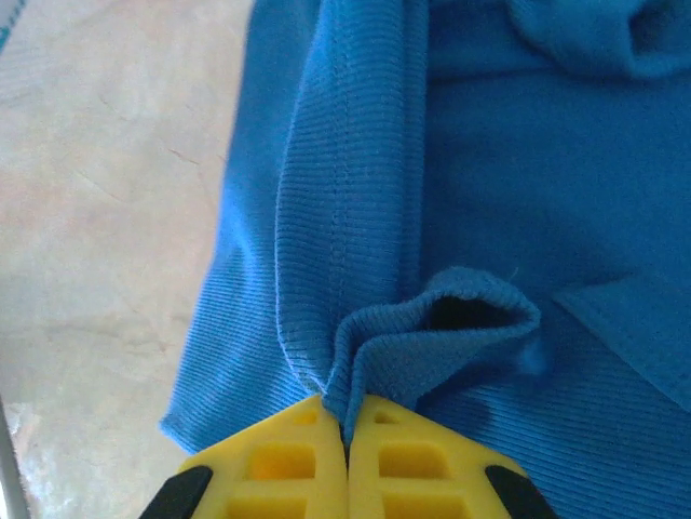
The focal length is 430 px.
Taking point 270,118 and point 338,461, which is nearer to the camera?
point 338,461

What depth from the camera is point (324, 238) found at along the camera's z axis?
10.5 centimetres

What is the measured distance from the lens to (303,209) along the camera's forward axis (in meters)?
0.107

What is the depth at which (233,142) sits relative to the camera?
0.702 feet

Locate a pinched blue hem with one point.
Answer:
[432,336]

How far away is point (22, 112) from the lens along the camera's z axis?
380 mm

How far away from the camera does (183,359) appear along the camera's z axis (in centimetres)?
18.1

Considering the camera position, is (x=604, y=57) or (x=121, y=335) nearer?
(x=604, y=57)

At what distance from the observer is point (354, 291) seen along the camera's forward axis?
10.3 cm

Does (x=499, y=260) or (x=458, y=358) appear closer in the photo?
(x=458, y=358)

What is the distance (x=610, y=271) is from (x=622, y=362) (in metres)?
0.026

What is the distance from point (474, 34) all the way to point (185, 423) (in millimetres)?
185

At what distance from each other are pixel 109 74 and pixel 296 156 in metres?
0.276

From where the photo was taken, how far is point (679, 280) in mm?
113

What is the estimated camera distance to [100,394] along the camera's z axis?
24.5 centimetres

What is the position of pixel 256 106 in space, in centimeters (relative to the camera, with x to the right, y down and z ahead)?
(-4.2, -7.6, 20.9)

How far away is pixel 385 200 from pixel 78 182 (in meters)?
0.284

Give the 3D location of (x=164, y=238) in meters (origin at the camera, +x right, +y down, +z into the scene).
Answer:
(-0.100, -0.013, 0.240)
